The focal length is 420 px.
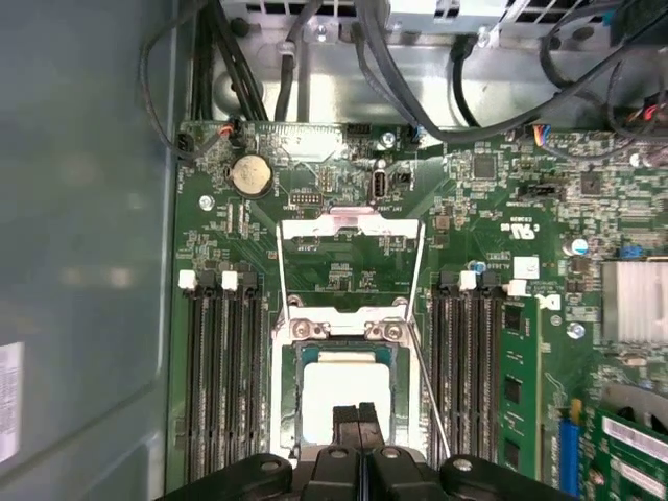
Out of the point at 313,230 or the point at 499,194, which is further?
the point at 499,194

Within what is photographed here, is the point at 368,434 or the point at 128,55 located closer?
the point at 368,434

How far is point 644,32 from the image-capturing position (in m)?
0.169

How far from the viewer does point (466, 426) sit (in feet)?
0.686

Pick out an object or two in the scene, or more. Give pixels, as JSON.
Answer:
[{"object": "cpu cover", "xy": [350, 225]}]

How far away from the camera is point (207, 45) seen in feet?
0.770

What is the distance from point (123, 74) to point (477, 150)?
17.1 centimetres

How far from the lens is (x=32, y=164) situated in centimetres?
10.8

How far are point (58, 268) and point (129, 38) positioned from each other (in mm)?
101

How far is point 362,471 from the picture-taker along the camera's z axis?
0.358ft

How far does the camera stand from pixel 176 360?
0.688 feet

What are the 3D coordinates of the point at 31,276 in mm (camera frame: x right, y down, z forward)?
(-81, 6, 111)

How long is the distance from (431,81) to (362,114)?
0.044 m

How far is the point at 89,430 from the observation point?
0.143m

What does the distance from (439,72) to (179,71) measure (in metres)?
0.145

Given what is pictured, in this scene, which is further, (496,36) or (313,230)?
(496,36)

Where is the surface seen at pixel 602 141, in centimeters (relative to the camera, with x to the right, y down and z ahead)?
(14.7, -6.2, 22.2)

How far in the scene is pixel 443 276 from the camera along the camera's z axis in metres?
0.206
